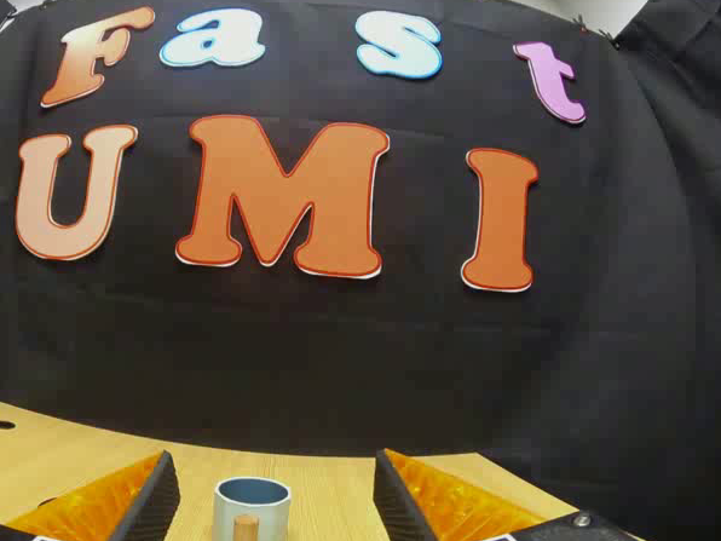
Prompt: does the surface at (572, 407) sit further than 980 mm away from the lens
(Y/N)
Response: N

Prompt: Estimate depth: the surface at (300, 413). (Unit: mm)
Response: 651 mm

Prompt: How far is the pale cup at (252, 517) from where the picture was taken (mm)?
Response: 257 mm

Prompt: Guess how far the surface at (455, 144) is from the lens. (Unit: mm)
Response: 703 mm

Prompt: Estimate the distance between the camera and the surface at (68, 36). (Unit: mm)
Response: 595 mm

Prompt: From the camera, how far is the surface at (166, 291) (mm)?
Response: 627 mm

Prompt: In this photo, does the surface at (332, 136) lie less than 1600 mm from the point the shot was taken from? (Y/N)
Response: Y

Prompt: What's the distance between the pale cup at (252, 517) and the surface at (455, 144) (mm)?
Response: 733 mm

